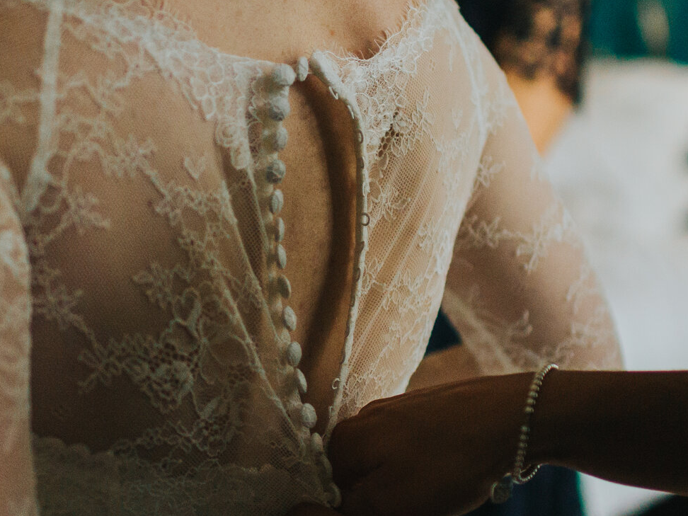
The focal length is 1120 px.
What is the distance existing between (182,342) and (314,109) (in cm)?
16

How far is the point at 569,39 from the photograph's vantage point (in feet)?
6.15

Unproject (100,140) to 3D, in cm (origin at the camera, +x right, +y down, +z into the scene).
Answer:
(-13, -6, 58)

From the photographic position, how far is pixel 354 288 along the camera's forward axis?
2.40 feet

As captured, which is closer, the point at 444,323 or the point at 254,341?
the point at 254,341

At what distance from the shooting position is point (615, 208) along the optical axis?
324cm

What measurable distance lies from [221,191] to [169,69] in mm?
76

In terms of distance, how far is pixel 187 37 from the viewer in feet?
1.98

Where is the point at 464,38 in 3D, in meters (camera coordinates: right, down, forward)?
(0.09, -0.16, 0.79)

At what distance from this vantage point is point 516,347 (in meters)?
0.92

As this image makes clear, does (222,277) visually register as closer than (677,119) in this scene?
Yes

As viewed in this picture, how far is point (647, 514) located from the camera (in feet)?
10.0

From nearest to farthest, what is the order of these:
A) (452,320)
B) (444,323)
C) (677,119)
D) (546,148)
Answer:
(452,320)
(444,323)
(546,148)
(677,119)

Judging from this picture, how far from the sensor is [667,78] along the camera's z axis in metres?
3.44

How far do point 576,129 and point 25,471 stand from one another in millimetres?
2941

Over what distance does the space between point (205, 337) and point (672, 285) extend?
2.53 metres

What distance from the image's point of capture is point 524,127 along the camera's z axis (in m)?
0.86

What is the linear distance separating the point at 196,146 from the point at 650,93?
3.00 meters

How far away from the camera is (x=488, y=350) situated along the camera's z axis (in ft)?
3.07

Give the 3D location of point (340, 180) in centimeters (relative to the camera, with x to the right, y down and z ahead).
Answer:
(0, -5, 70)

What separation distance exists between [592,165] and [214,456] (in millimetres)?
2725

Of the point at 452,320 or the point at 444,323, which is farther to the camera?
the point at 444,323

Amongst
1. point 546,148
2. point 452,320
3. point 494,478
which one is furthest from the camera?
point 546,148
